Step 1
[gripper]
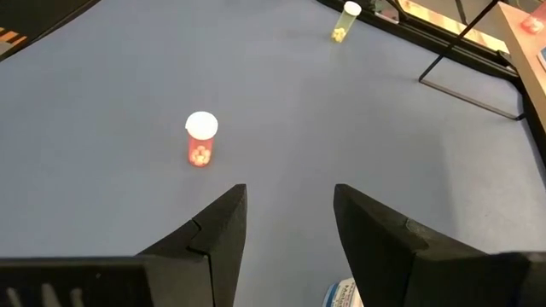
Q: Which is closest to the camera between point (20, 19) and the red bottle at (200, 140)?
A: the red bottle at (200, 140)
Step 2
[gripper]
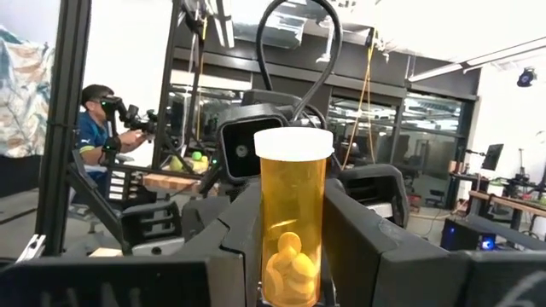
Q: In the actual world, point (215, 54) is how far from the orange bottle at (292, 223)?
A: 4.177 m
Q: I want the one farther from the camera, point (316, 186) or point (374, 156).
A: point (374, 156)
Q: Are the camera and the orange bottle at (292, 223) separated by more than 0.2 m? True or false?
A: false
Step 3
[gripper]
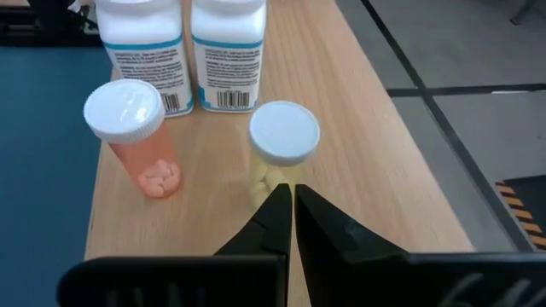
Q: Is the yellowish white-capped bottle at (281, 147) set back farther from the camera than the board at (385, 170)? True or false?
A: false
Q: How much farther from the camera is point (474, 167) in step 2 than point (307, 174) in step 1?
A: 3.322 m
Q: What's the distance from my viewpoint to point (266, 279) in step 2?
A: 0.095 m
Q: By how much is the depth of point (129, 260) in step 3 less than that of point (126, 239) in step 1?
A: 0.202 m
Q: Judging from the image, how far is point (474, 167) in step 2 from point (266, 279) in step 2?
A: 4.464 m
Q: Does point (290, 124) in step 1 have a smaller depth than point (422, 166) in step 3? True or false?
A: false
